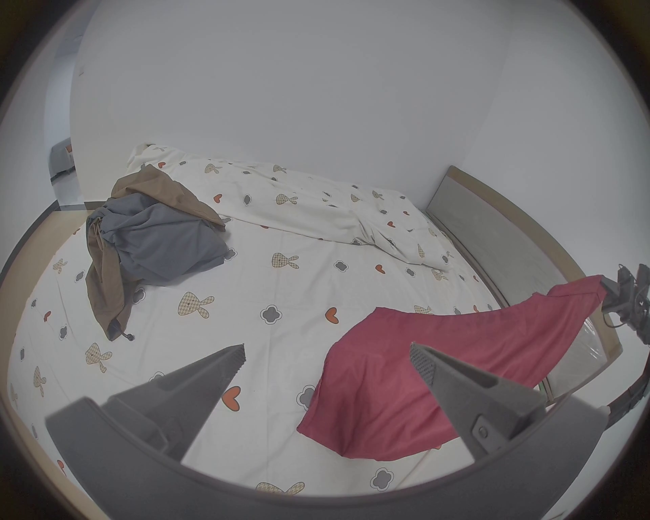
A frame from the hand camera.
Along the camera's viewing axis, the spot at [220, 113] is 66.2 cm out.
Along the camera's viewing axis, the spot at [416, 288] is 56.9 cm out.
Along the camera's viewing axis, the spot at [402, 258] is 65.6 cm out.
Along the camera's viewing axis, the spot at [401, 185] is 111.5 cm out.
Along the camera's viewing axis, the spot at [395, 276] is 58.7 cm out.
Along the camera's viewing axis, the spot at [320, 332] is 37.6 cm out.
